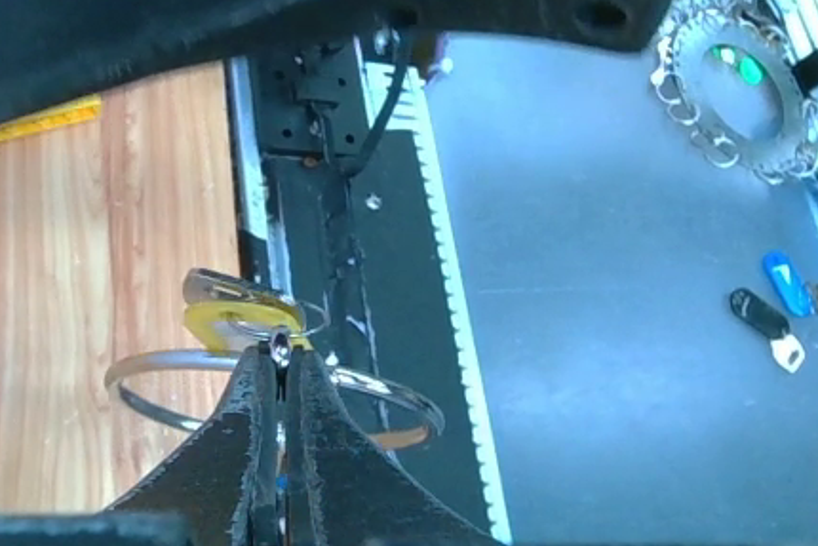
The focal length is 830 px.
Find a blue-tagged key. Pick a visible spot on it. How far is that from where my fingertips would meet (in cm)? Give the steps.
Where the fingertips would meet: at (282, 365), depth ≈ 14.9 cm
Blue-tagged key: at (777, 265), depth ≈ 59.2 cm
Forward = object depth - fingertip depth = 59.2 - 14.9 = 44.3 cm
Right of the fingertips ≈ 35.4 cm
Down from the fingertips ≈ -2.0 cm
Straight-line distance = √(forward² + right² + down²) = √(44.3² + 35.4² + (-2.0)²) = 56.7 cm
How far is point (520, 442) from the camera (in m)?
0.463
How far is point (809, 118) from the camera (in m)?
0.657
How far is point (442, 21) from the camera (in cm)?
12.6
